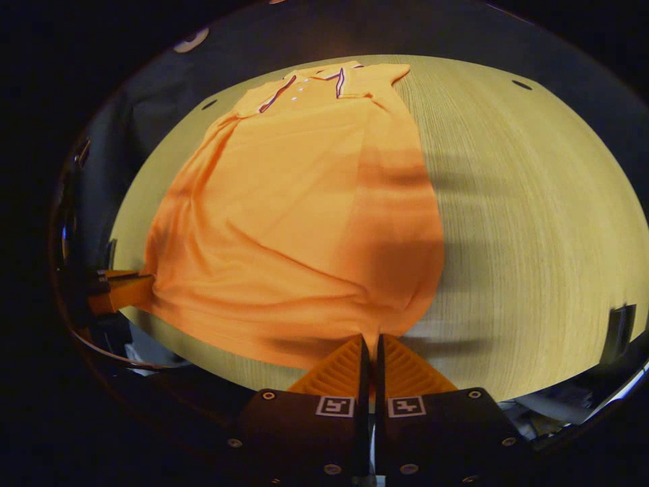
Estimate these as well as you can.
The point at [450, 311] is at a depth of 12.2cm.
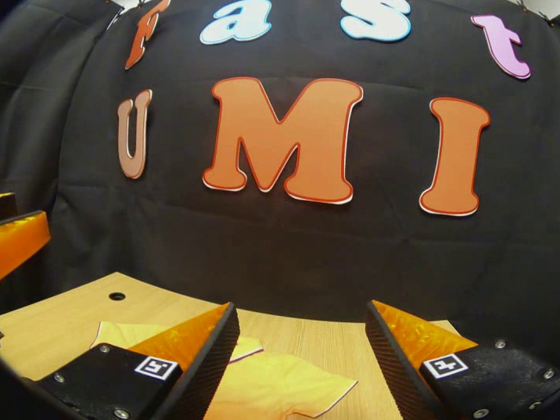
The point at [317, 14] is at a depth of 45.1cm.
